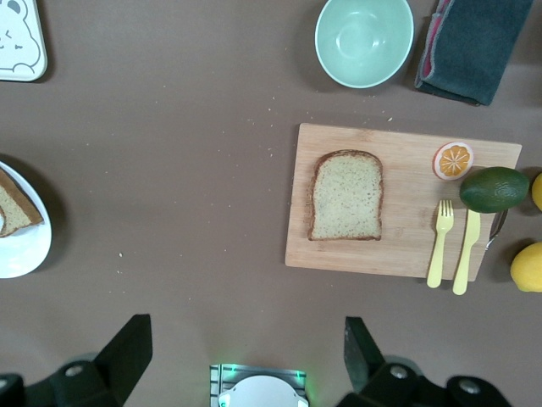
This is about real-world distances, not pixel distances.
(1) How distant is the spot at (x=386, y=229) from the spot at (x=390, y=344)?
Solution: approximately 252 millimeters
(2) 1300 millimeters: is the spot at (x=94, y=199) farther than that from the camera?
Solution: no
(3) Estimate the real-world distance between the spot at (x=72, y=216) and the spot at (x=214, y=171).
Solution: approximately 265 millimeters
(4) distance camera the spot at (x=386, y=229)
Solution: approximately 529 millimeters
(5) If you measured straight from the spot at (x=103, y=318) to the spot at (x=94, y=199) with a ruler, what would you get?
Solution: approximately 247 millimeters
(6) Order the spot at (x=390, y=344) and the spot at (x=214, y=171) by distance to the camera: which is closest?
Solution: the spot at (x=214, y=171)
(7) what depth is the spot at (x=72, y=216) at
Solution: approximately 558 millimeters
